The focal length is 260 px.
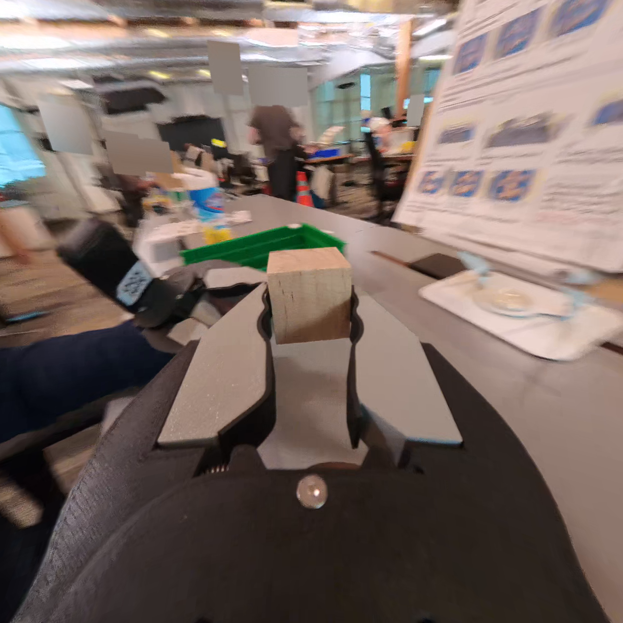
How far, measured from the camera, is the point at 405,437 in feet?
0.206

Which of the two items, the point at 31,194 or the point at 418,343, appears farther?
the point at 31,194

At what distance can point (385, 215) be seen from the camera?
3.448 m

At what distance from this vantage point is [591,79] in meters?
0.236

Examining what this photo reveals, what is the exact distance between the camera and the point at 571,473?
0.223m

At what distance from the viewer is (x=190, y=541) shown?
4.3 centimetres

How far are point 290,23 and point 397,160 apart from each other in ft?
14.461

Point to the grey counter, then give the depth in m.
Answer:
(505, 387), 0.300 m

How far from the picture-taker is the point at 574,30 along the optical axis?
0.801ft

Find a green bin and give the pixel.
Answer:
(262, 246)

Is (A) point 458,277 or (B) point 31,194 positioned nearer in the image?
(A) point 458,277

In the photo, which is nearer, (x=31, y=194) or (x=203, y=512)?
(x=203, y=512)

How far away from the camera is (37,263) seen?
12.177 ft

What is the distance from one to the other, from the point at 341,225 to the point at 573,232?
714mm

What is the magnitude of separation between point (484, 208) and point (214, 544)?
1.311ft

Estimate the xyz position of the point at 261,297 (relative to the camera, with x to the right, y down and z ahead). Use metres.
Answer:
(-0.023, -0.007, 0.118)

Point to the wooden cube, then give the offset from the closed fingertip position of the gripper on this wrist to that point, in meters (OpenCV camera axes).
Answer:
[308,293], offset (-0.001, 0.006, -0.032)

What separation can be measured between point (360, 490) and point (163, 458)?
43mm

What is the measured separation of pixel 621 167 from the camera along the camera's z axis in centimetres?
22.3

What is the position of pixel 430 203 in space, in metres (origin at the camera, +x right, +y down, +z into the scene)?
(0.178, -0.161, 0.391)
